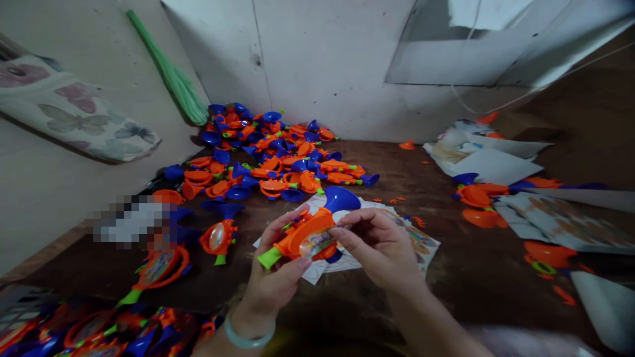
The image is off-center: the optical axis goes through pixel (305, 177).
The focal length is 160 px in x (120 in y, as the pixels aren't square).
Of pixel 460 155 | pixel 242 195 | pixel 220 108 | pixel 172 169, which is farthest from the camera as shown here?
pixel 220 108

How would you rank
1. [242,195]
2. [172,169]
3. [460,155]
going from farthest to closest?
1. [460,155]
2. [172,169]
3. [242,195]

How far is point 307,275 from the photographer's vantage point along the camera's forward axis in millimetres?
307

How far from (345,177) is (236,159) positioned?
47.6 centimetres

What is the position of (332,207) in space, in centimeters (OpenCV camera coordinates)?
(4.1, 6.2, 24.0)

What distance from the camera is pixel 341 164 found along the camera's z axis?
521 millimetres

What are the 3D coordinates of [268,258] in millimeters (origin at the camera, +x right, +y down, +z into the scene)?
(-41, 119, 174)

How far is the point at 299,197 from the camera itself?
44.7cm

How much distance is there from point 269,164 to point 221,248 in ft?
1.11

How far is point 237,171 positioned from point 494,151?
83.9 centimetres

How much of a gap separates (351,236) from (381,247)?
0.114 feet

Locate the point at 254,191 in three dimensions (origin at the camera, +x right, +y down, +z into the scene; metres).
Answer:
(-0.159, 0.059, 0.481)

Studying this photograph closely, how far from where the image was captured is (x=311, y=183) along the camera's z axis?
1.416 feet

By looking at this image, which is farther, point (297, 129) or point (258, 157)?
point (297, 129)

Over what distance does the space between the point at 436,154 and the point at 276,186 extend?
695mm

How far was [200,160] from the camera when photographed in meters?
0.57

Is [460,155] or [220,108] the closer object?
[460,155]

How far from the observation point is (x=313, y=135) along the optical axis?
64.5cm

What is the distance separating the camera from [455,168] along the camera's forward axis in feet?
1.94

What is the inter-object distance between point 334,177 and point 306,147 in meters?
0.22

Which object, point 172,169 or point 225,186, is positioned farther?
point 172,169

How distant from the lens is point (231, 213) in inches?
15.66

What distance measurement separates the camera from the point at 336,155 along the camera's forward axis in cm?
59.4
